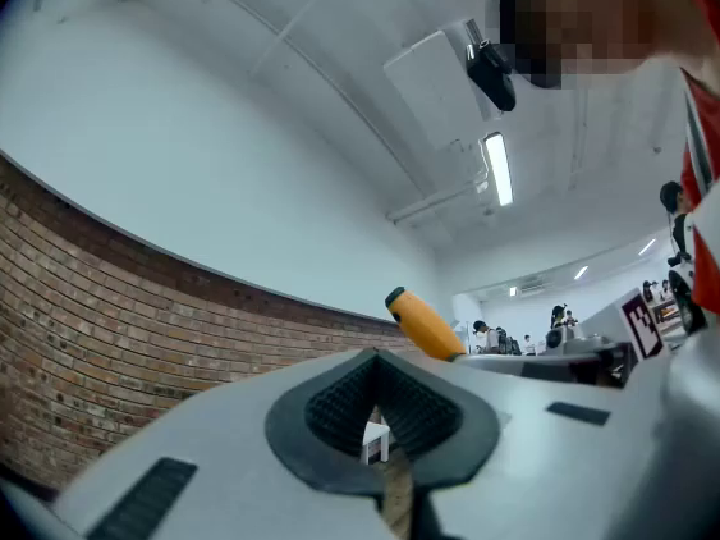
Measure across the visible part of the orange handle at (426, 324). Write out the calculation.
Actual size ≈ 2.6 cm
Edge pixels: (411, 340), (438, 314)
Apparent size = √((438 − 411)² + (340 − 314)²) = 37 px
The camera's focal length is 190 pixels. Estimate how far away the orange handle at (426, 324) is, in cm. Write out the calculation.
Distance = focal length × actual size ÷ apparent size = 190 × 2.6 ÷ 37 = 13.4 cm
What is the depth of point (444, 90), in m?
1.207
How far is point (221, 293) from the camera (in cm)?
92.5
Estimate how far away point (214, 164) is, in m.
0.913
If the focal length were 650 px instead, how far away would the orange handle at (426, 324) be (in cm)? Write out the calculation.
Distance = focal length × actual size ÷ apparent size = 650 × 2.6 ÷ 37 = 45.7 cm
